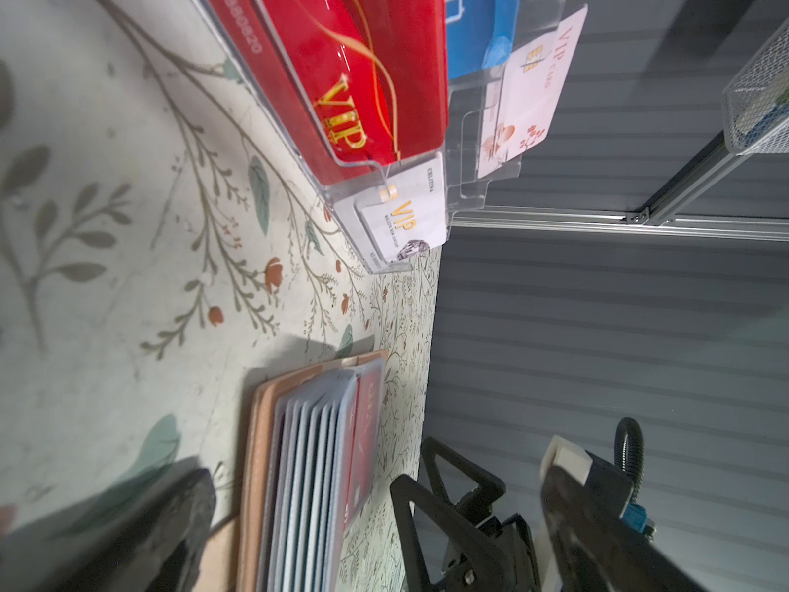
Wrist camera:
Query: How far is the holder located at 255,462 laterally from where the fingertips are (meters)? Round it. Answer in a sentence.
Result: To be in line with the holder located at 255,462, the fingertips should slide 0.04 m to the left.
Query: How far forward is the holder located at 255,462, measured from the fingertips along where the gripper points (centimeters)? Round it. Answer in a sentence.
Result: The remaining forward travel before the fingers are even with the holder located at 255,462 is 1 cm.
